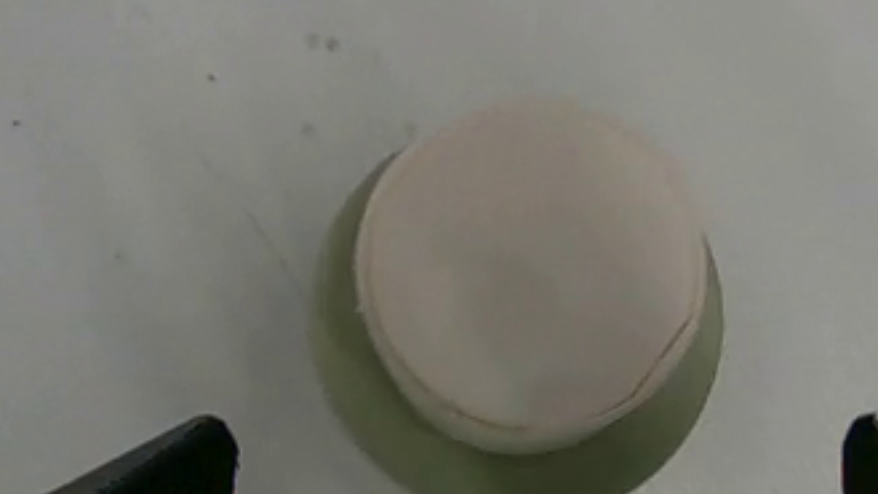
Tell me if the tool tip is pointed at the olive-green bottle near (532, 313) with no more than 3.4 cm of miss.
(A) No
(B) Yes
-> (B)
